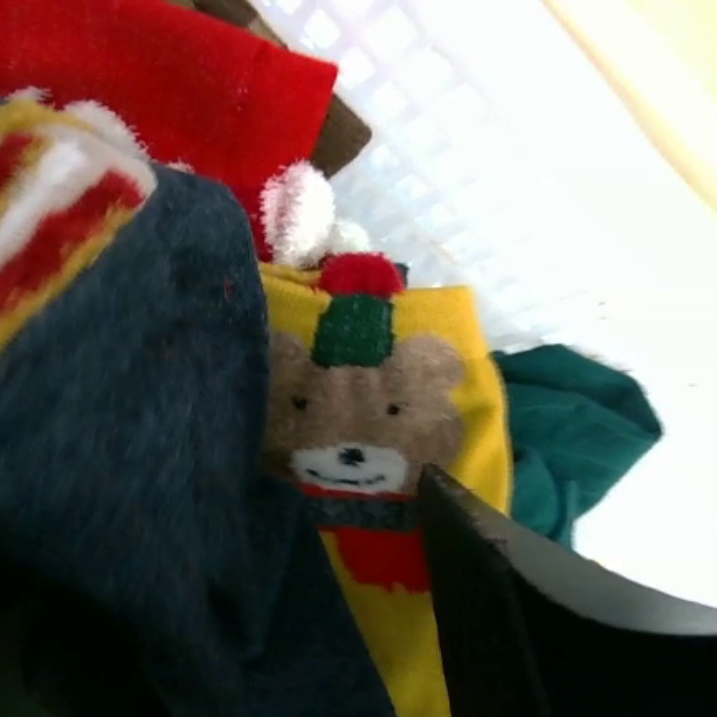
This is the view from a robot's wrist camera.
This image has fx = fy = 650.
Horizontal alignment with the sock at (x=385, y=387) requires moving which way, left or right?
right

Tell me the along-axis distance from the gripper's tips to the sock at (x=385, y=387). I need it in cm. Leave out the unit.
1.6

